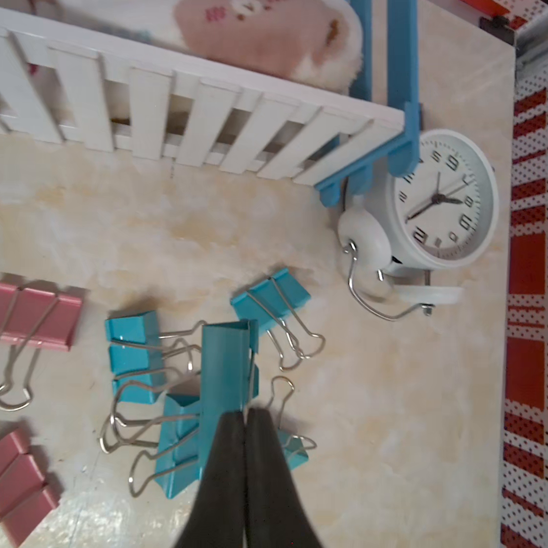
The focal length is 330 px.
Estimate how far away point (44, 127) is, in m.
0.202
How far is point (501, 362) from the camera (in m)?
0.323
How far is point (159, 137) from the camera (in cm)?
20.4
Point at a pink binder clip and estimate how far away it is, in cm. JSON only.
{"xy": [8, 475], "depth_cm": 18.4}
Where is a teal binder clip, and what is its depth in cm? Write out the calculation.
Pixel: (273, 300)
Endpoints: (259, 282), (306, 358)
Span in pixels = √((306 - 259)² + (358 - 282)²) = 89 px
Actual span ≈ 7.0 cm
Distance = focal length × actual span / span in pixels = 330 × 7.0 / 89 = 26.0 cm
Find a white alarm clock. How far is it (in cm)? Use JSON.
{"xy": [422, 223], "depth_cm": 25.6}
